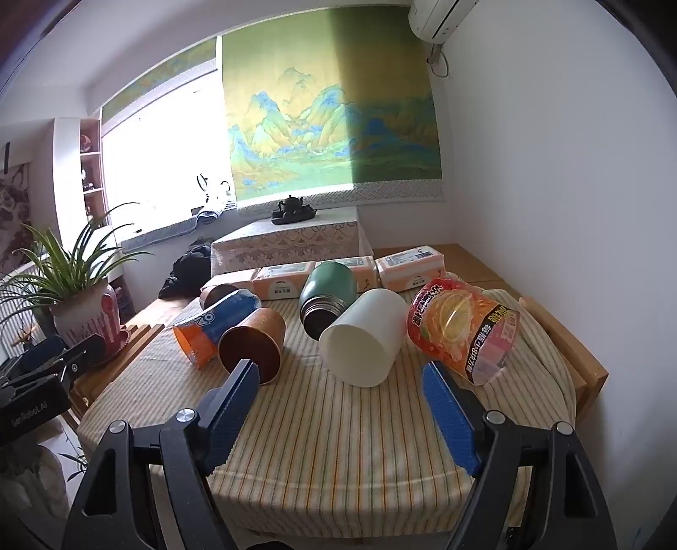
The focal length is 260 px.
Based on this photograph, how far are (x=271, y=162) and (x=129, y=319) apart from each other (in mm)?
2144

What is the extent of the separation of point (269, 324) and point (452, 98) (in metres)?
1.812

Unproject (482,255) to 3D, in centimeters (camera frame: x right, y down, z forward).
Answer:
(84.2, -22.1, 137.6)

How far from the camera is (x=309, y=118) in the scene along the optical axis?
1.464 m

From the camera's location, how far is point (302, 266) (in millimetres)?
499

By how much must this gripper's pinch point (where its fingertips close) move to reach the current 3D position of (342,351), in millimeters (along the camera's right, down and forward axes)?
(1, 20, 116)

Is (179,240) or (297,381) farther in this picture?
(179,240)

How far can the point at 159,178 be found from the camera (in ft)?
6.784

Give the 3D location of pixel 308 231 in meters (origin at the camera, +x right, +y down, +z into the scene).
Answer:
(-0.135, -0.264, 1.098)

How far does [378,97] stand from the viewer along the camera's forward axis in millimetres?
1374

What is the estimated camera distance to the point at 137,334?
45.6cm

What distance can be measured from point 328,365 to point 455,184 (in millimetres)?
1777

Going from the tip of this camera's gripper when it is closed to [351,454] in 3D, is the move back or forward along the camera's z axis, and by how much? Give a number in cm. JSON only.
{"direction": "forward", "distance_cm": 5.4}

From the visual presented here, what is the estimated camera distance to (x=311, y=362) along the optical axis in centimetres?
30.1

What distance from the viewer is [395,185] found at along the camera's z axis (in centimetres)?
164.4

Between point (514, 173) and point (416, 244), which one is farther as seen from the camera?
point (416, 244)

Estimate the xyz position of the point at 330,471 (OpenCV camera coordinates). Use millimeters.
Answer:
(-7, 139, 169)

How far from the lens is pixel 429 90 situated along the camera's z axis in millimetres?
1315

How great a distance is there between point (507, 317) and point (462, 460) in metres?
0.175

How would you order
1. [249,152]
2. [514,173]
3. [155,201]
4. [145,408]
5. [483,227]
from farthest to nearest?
[155,201] → [249,152] → [483,227] → [514,173] → [145,408]

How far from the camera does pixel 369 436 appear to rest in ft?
0.649

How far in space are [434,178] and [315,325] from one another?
1.683m

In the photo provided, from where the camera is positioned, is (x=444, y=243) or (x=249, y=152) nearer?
(x=249, y=152)

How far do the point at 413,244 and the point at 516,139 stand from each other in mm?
1097

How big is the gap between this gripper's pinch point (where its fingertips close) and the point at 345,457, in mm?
109

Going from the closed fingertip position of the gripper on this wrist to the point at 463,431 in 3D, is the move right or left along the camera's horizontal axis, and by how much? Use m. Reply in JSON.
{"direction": "right", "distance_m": 0.037}

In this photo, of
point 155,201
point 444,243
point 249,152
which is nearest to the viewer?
point 249,152
